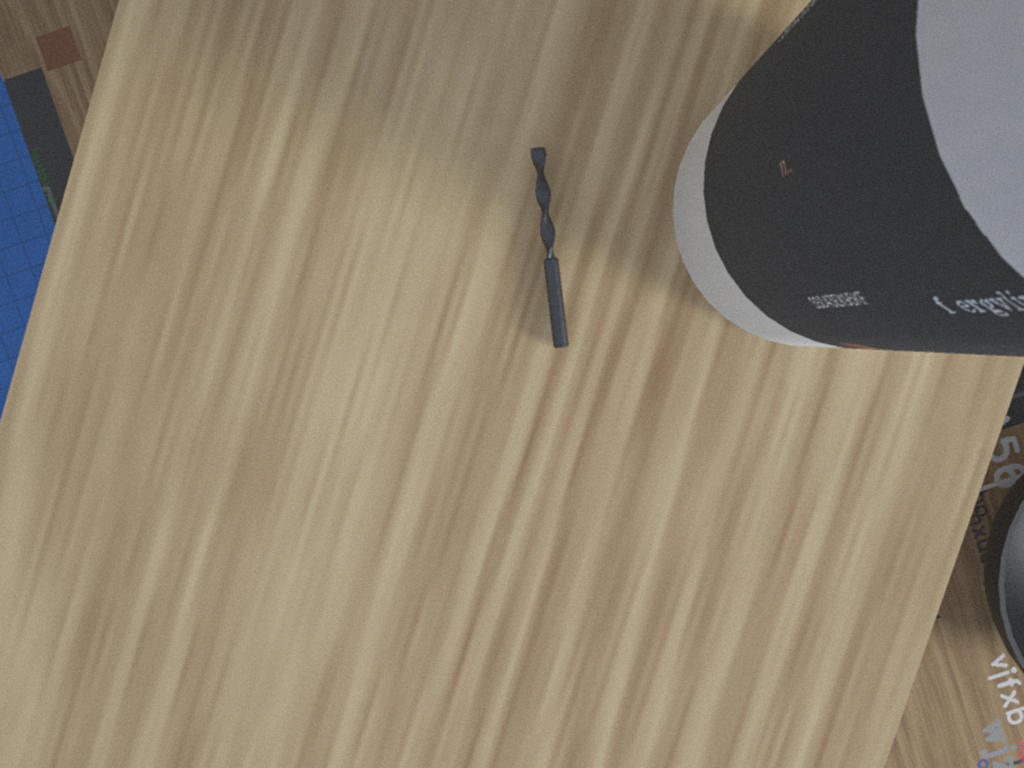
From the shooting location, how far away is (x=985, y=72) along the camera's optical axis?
0.283 ft

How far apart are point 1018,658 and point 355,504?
1.455 ft

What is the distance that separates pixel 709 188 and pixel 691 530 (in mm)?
99

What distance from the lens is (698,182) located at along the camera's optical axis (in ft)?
0.704

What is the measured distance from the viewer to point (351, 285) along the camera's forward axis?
0.249m

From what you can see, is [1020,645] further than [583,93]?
Yes

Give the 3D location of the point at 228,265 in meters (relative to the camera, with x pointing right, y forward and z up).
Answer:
(-0.078, 0.249, 0.033)

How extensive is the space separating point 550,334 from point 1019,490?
401 mm

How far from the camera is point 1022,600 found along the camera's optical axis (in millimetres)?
582

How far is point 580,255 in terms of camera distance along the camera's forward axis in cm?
24.9

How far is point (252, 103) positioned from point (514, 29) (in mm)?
74

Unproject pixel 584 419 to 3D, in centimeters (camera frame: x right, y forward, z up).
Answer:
(2.0, 25.2, -1.0)

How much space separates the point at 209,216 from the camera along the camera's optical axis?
0.815 feet

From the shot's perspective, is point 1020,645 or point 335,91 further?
point 1020,645

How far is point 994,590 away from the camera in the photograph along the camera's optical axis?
523 mm

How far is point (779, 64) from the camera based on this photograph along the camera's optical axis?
155mm

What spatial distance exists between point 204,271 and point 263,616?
0.098m

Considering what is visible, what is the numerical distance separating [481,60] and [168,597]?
0.172 metres

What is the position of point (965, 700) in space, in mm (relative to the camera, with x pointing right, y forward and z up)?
(297, 594, -207)

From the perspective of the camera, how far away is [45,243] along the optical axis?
1299 mm

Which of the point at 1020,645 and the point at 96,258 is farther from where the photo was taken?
the point at 1020,645
